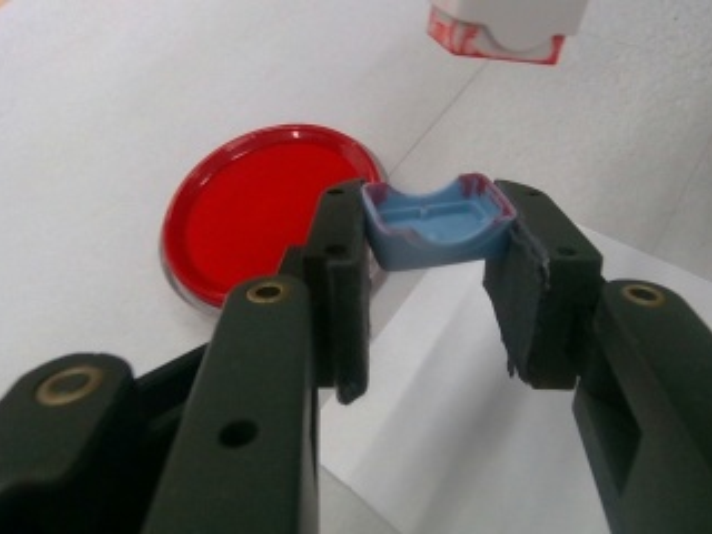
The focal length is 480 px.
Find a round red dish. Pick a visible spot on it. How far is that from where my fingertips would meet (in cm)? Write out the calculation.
Where the fingertips would meet: at (417, 246), depth ≈ 10.8 cm
Round red dish: at (243, 205), depth ≈ 16.7 cm
Ahead = object depth − fingertip depth = 16.7 − 10.8 = 5.9 cm
Right of the fingertips ≈ -5.7 cm
Down from the fingertips ≈ -1.7 cm
Distance = √(ahead² + right² + down²) = √(5.9² + (-5.7)² + (-1.7)²) = 8.4 cm
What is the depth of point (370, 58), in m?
0.221
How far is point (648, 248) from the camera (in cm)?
15.1
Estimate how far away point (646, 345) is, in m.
0.064
